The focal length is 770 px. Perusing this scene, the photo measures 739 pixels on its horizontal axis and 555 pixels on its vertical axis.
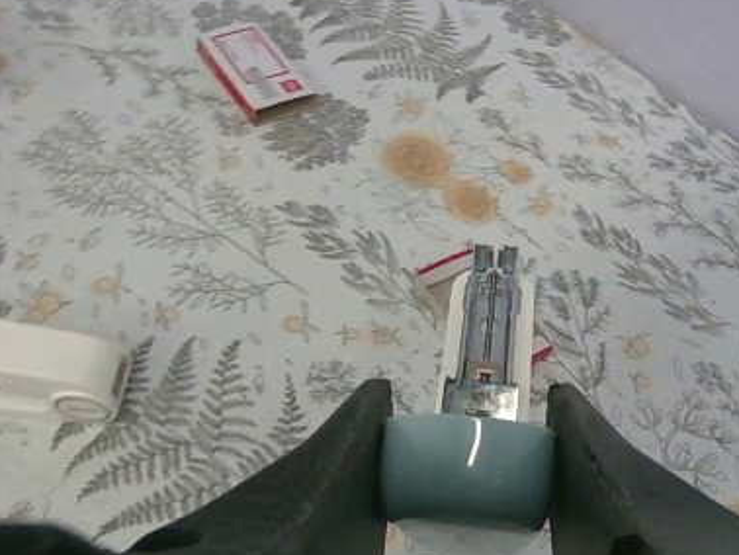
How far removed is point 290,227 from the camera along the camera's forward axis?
0.401m

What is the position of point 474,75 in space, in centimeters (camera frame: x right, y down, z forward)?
(6.6, -12.7, 48.3)

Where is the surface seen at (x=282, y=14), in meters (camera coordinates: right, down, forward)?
(-0.053, -0.165, 0.497)

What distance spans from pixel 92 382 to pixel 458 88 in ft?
0.913

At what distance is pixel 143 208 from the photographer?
0.399 m

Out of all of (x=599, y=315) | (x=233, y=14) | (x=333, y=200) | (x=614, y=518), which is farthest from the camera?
(x=233, y=14)

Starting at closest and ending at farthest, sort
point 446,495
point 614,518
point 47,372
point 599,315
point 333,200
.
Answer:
point 614,518 < point 446,495 < point 47,372 < point 599,315 < point 333,200

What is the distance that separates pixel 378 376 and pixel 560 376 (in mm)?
88

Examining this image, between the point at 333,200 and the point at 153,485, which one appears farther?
the point at 333,200

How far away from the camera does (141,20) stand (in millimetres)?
480

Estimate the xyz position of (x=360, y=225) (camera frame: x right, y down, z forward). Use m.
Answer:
(-0.004, -0.027, 0.405)

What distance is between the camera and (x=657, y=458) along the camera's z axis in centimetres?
34.2

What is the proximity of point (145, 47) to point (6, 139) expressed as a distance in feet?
0.319

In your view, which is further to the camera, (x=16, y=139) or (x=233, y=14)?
(x=233, y=14)

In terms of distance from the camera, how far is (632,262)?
1.338 feet

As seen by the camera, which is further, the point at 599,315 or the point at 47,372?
the point at 599,315

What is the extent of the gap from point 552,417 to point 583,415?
0.012 metres

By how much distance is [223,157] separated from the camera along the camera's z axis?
42.5cm

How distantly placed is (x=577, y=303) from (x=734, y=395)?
3.60 inches

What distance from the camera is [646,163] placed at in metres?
0.454

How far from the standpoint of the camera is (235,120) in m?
0.441

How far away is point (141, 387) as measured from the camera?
34.3cm

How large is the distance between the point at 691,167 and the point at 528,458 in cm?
39.1
